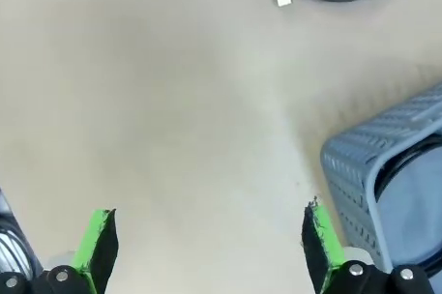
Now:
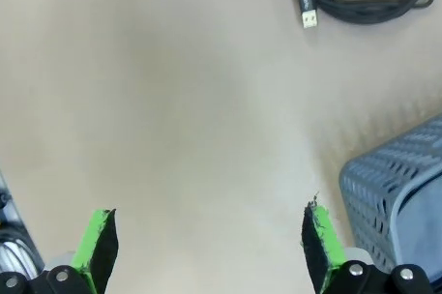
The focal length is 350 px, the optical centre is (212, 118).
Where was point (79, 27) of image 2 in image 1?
[59, 15]
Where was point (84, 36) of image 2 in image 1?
[63, 23]
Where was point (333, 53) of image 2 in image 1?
[309, 31]
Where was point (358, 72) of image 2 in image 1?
[335, 49]
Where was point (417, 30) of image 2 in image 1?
[395, 7]
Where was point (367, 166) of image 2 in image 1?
[345, 142]
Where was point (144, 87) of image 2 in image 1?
[122, 70]
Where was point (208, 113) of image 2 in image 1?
[185, 94]
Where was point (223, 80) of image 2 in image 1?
[200, 61]
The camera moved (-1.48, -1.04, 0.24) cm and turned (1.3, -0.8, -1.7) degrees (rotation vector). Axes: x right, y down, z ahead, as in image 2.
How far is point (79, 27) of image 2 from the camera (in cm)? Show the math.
Match in image 1: (59, 15)
Lens distortion: too large to triangulate
Depth by eye ≈ 30.1 cm
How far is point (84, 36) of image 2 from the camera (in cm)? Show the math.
Match in image 1: (63, 23)
Lens distortion: too large to triangulate
Depth by eye ≈ 30.2 cm
